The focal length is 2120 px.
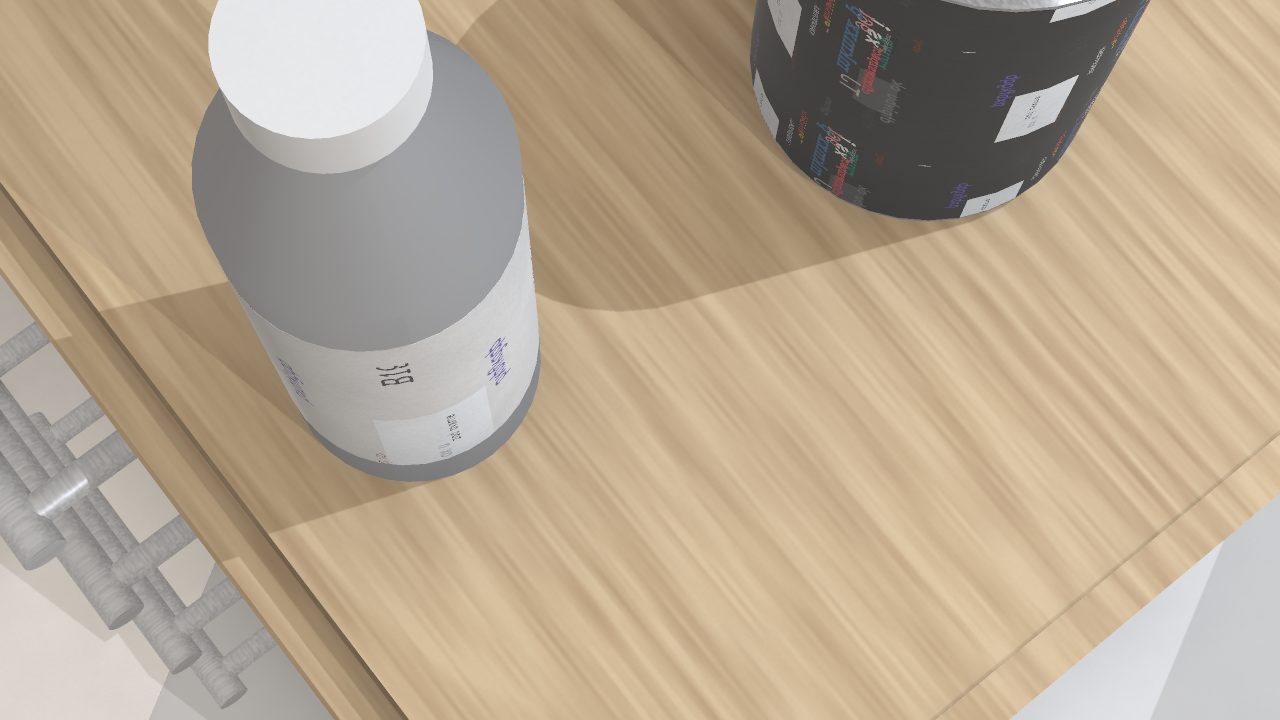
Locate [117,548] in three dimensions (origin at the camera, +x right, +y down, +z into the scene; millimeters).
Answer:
(-159, 57, 645)

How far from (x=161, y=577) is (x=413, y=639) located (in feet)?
1.066

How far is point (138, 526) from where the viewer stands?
0.783m

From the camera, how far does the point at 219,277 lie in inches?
17.62

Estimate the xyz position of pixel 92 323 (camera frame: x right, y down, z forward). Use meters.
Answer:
(-0.118, -0.008, 0.456)

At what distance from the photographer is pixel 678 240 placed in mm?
452

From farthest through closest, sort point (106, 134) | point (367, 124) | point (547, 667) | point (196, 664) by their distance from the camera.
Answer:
point (196, 664) > point (106, 134) > point (547, 667) > point (367, 124)

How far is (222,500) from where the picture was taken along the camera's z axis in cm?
44.5

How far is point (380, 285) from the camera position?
0.325 metres

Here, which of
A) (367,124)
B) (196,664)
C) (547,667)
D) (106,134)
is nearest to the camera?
(367,124)

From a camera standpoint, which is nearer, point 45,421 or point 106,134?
point 106,134

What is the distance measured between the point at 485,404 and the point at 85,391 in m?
0.435

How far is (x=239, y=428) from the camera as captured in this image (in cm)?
43.8

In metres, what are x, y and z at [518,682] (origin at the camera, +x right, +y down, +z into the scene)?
(-0.024, 0.065, 0.424)

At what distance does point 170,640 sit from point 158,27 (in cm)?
23.5

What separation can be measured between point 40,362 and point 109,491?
5.8 cm

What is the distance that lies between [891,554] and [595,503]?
0.062m

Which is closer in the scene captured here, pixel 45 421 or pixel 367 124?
pixel 367 124

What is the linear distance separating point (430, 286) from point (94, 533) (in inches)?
13.71

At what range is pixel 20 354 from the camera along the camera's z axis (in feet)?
2.174

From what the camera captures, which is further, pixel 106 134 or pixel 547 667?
pixel 106 134

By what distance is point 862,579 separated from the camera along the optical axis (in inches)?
16.99

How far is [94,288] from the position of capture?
17.58 inches
